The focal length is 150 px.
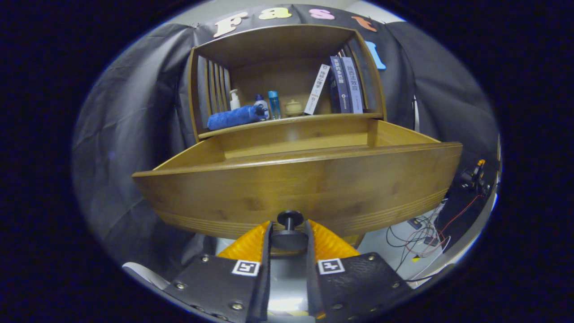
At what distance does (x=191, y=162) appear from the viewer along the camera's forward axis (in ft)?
0.97

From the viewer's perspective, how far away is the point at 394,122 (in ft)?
2.40

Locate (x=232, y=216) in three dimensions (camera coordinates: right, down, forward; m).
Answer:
(-0.069, 0.067, 0.155)

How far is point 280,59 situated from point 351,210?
787 mm

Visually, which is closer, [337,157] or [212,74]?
[337,157]

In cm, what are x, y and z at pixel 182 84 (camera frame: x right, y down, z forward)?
(-64.3, -57.2, 54.9)

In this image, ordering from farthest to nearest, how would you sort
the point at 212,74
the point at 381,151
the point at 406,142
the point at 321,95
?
the point at 321,95 → the point at 212,74 → the point at 406,142 → the point at 381,151

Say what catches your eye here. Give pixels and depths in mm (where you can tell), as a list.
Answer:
- drawer knob (289, 218): 141 mm
- blue rolled cloth (235, 117): 388 mm
- wooden drawer (296, 188): 138 mm
- counter (291, 122)

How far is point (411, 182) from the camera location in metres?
0.14

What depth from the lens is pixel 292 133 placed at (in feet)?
1.42

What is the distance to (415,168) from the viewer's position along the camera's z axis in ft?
0.44

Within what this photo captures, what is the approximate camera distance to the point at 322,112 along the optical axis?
0.64 meters

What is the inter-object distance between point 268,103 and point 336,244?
0.68 m

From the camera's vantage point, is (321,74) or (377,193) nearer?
(377,193)

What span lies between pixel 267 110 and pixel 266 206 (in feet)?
1.84

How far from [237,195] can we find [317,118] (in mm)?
292

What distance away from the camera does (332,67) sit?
394 millimetres

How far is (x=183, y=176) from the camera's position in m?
0.14
